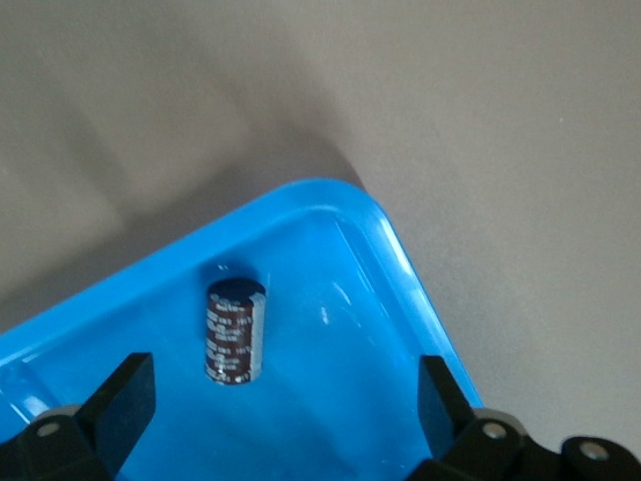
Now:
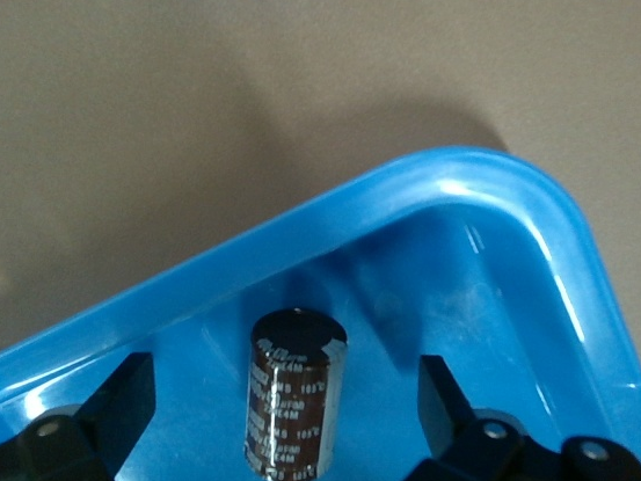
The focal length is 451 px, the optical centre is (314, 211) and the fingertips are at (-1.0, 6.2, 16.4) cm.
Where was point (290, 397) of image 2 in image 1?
[231, 327]
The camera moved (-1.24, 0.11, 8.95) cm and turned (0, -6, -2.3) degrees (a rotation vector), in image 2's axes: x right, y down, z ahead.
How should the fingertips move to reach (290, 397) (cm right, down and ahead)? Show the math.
Match in image 1: (231, 327)
Lens distortion: small
Without the rotation = (231, 327) rotated by (0, 6, 2.3) degrees = (275, 323)
Shift in y = 323 - 397 = -74 px
Pixels from centre = 323 - 211 = 112 px
Depth = (focal length × move down - pixels from centre × move ahead) / shift = (451 × 0.11 - 112 × 8.95) / (-74) = (49.61 - 1002.4) / (-74) = -952.79 / (-74) = 12.9 cm
Right of the camera = (x - centre x) × depth / focal length = (290 - 314) × 12.9 / 451 = -0.7 cm
Down from the camera = (y - centre y) × depth / focal length = (397 - 211) × 12.9 / 451 = 5.3 cm
From the fingertips = (right, down, depth) - fingertips = (-0.7, 5.3, 12.9) - (-1.0, 6.2, 16.4) = (0.3, -0.9, -3.5) cm
Would the fingertips close on that exact spot? maybe
